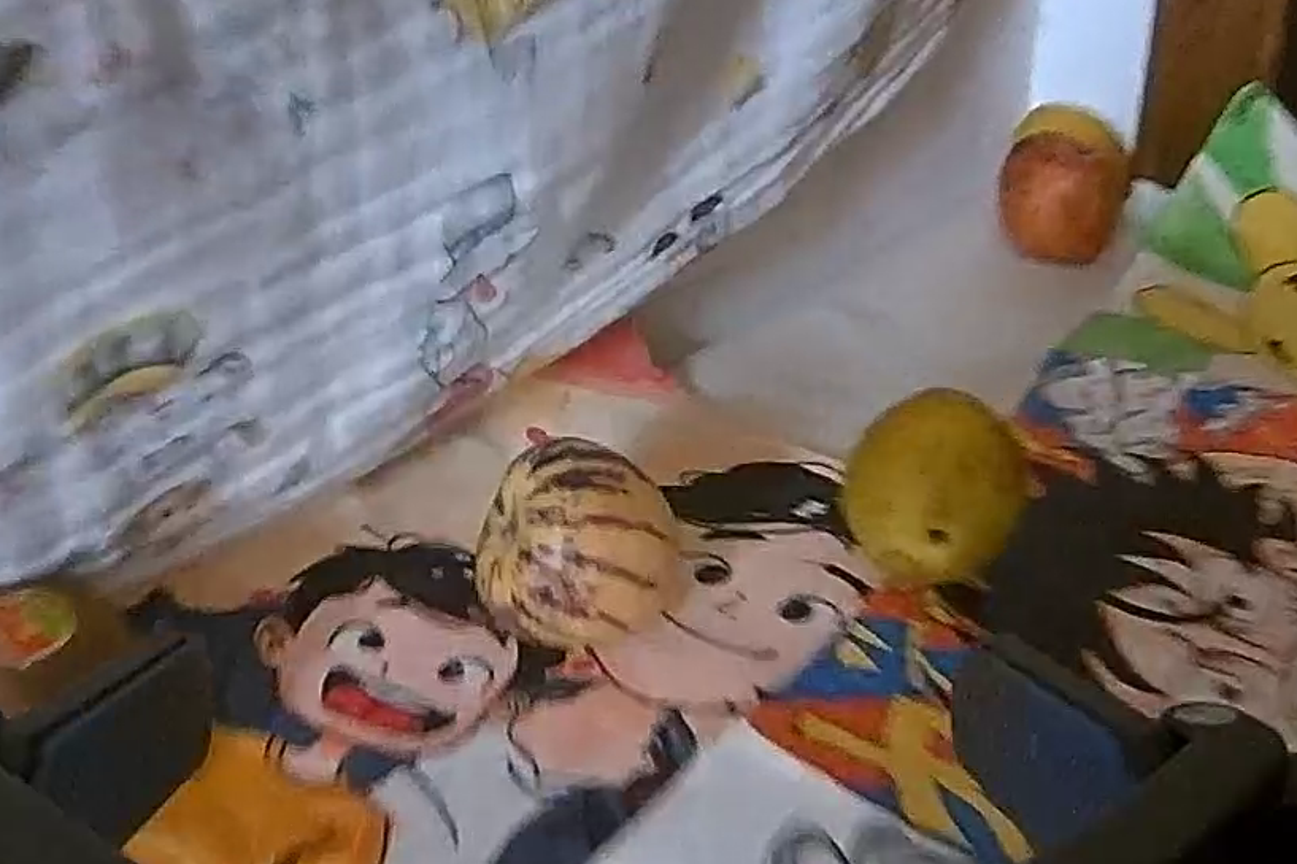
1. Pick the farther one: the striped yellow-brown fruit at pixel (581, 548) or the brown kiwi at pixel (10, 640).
the striped yellow-brown fruit
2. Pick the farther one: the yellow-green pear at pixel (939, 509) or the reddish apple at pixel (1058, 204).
the reddish apple
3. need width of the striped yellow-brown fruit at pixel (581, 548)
around 54 millimetres
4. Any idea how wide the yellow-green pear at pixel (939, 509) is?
around 50 millimetres
